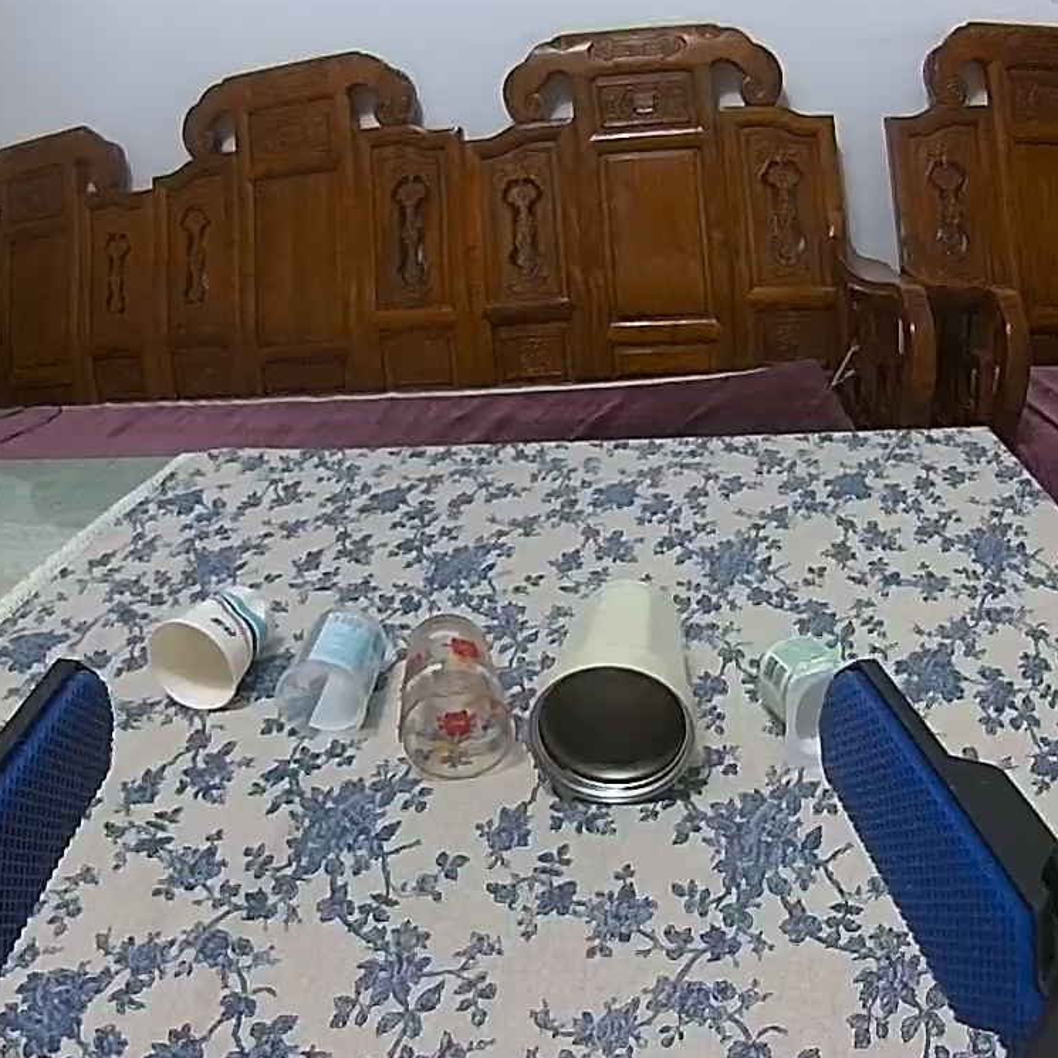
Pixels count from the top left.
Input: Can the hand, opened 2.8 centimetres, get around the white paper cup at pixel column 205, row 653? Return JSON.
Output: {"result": false}
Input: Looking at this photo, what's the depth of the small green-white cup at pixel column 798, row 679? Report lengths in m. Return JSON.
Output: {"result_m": 0.441}
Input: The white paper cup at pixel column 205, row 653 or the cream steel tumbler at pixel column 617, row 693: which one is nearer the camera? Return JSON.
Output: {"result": "cream steel tumbler"}
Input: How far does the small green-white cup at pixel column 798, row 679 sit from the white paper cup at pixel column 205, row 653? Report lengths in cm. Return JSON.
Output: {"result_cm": 38.1}
